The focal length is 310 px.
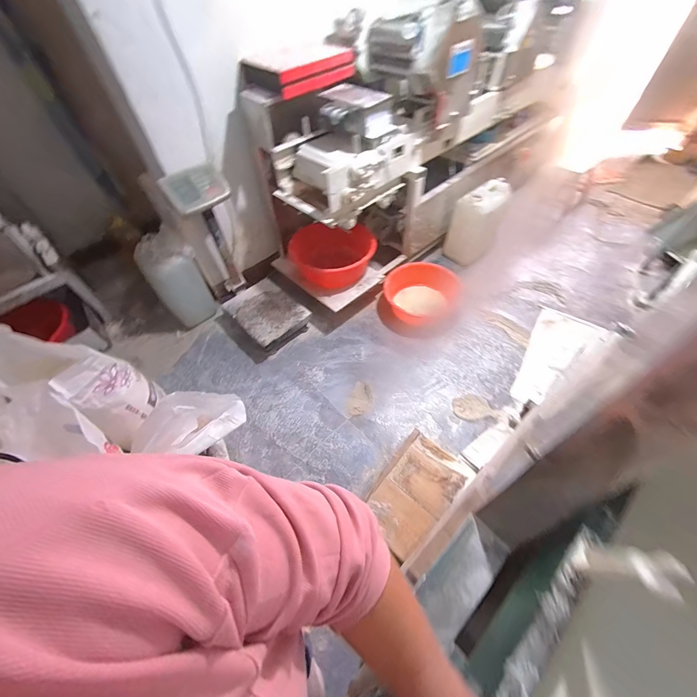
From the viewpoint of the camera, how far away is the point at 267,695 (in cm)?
17.7

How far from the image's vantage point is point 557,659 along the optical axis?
1.515 feet

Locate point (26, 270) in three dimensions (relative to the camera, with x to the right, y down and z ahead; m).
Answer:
(-1.538, -0.372, 1.495)

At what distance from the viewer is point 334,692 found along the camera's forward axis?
0.993 m

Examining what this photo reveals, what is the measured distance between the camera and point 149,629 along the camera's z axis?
116 mm

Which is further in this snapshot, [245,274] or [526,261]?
[526,261]

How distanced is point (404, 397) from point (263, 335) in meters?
0.812

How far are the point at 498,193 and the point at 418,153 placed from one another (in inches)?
26.51

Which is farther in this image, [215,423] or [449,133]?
[449,133]

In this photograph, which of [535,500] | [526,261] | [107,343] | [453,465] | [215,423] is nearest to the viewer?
[535,500]

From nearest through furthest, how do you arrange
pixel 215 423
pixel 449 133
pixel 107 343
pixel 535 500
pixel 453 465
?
pixel 535 500 → pixel 215 423 → pixel 453 465 → pixel 449 133 → pixel 107 343

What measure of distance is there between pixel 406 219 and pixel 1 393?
1.829 meters

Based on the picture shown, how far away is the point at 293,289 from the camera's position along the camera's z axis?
6.224 ft

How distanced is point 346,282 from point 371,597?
1.632 m

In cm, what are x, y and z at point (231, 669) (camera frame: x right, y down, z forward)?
(-5.4, 15.0, 14.6)

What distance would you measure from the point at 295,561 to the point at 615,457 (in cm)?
51.5

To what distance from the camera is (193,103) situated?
140.6cm

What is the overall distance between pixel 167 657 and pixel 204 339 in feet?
6.229

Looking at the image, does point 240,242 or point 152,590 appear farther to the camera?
point 240,242

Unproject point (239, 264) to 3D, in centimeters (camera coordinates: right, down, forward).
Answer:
(-68.2, -52.5, 195.6)

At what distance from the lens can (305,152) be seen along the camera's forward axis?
4.966ft

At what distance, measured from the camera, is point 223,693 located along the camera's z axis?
142mm

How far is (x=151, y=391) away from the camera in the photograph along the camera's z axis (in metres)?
1.246
